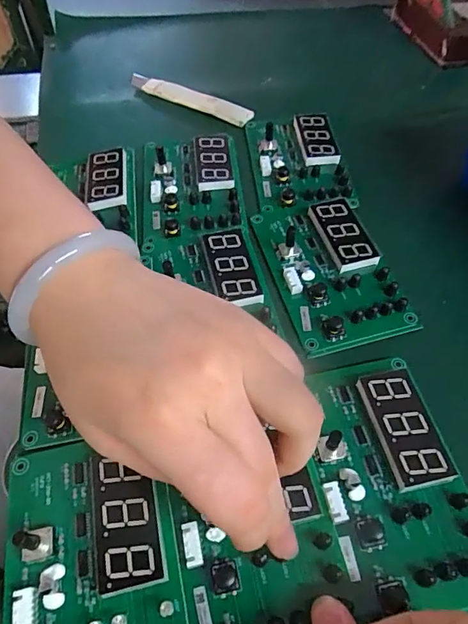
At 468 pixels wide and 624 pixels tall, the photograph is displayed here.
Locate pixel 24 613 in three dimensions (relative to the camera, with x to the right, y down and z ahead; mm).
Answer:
(-88, 127, 183)

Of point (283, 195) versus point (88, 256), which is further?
point (283, 195)

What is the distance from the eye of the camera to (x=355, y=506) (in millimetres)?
214

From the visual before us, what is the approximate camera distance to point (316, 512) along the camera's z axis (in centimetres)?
20.1

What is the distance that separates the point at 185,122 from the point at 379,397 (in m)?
0.32

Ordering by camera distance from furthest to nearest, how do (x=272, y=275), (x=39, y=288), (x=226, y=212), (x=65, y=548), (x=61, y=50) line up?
(x=61, y=50)
(x=226, y=212)
(x=272, y=275)
(x=65, y=548)
(x=39, y=288)

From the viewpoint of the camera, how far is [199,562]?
194mm

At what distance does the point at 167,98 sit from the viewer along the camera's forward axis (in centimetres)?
42.6

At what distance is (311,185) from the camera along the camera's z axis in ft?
1.14

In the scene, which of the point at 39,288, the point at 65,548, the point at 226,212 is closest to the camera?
the point at 39,288

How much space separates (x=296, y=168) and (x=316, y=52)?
0.24 m

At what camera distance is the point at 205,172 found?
0.34 meters

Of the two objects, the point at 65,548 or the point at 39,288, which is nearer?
the point at 39,288

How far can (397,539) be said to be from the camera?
20.6 centimetres

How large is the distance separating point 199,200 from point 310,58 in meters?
0.29

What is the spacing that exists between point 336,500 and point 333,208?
199 millimetres

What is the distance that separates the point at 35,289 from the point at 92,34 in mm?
481

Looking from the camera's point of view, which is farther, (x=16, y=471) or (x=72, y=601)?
(x=16, y=471)

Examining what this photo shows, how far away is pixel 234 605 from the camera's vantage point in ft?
0.62

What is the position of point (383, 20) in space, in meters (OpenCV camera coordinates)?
(0.190, -0.370, 0.554)

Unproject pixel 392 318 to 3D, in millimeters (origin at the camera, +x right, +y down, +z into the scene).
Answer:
(101, 4, 278)

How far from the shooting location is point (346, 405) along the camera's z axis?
9.53 inches
